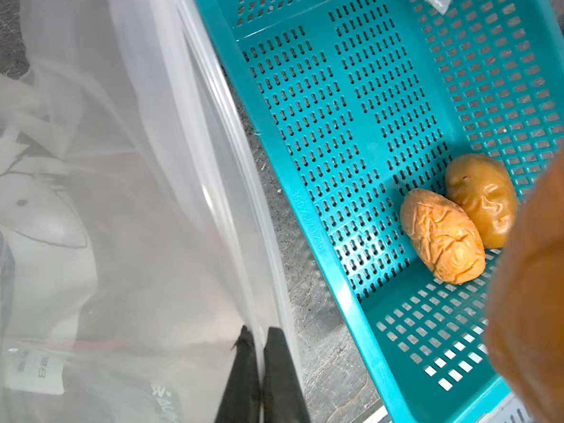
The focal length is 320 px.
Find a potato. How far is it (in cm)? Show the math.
Position in the image: (438, 227)
Edges: (416, 250), (470, 219)
Apparent size = √((470 − 416)² + (250 − 219)²) = 62 px
Actual size ≈ 5.4 cm
Distance from the camera = focal length × actual size / apparent size = 320 × 5.4 / 62 = 27.9 cm
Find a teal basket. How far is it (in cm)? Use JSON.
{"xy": [377, 87], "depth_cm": 33.2}
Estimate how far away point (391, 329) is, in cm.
28.7
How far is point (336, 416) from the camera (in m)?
0.31
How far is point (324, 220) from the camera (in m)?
0.31
